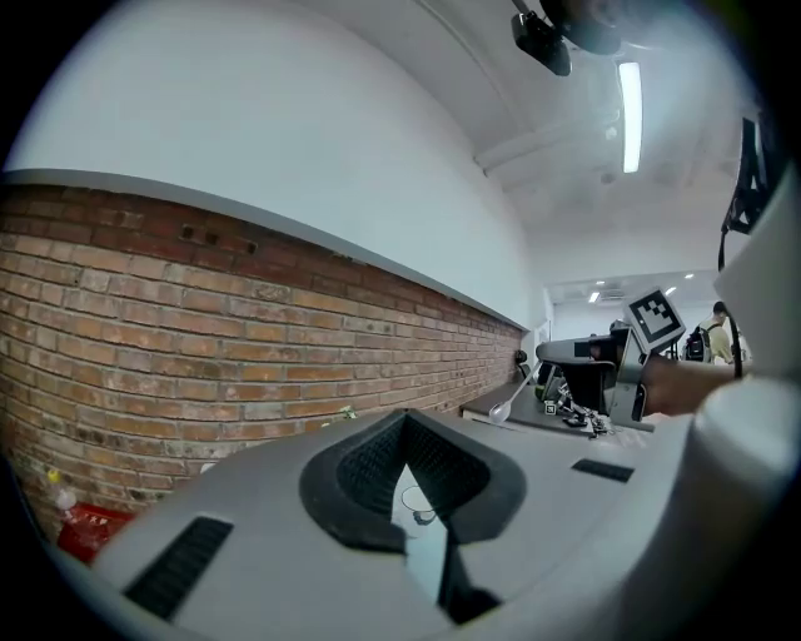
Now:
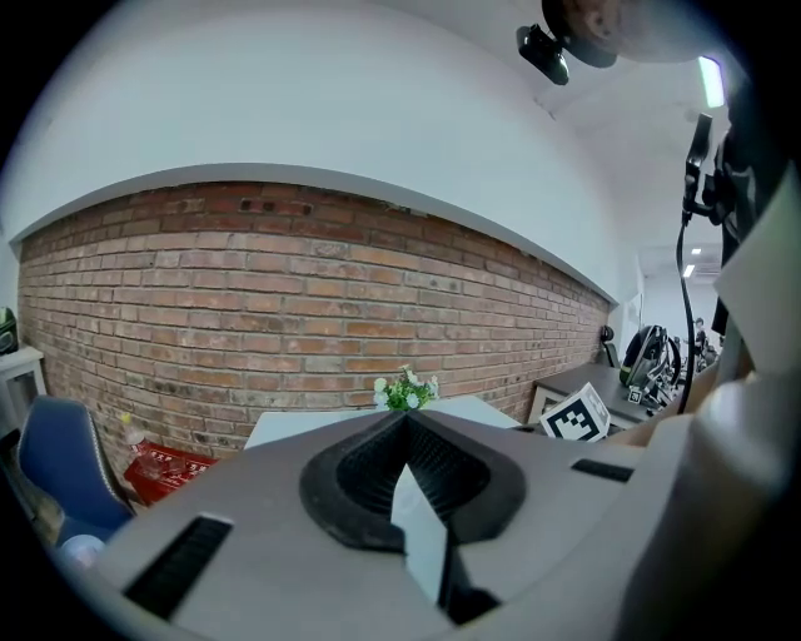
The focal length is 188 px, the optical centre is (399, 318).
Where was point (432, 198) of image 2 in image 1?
[374, 253]
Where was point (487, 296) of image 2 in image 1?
[416, 335]
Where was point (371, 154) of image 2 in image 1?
[324, 205]
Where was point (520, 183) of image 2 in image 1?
[448, 238]
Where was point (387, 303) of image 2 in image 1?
[326, 347]
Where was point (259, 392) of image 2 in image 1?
[197, 443]
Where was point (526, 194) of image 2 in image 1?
[453, 248]
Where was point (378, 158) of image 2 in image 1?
[330, 210]
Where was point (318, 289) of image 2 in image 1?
[258, 333]
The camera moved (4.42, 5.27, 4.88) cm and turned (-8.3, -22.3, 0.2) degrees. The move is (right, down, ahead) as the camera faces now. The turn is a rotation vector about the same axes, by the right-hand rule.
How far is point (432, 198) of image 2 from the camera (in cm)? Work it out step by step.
Same point in image 1: (374, 253)
Lens distortion: too large to triangulate
Depth by eye ≈ 47.7 cm
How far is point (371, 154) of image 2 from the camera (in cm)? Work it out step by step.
Same point in image 1: (324, 205)
Lens distortion: too large to triangulate
Depth by eye ≈ 39.9 cm
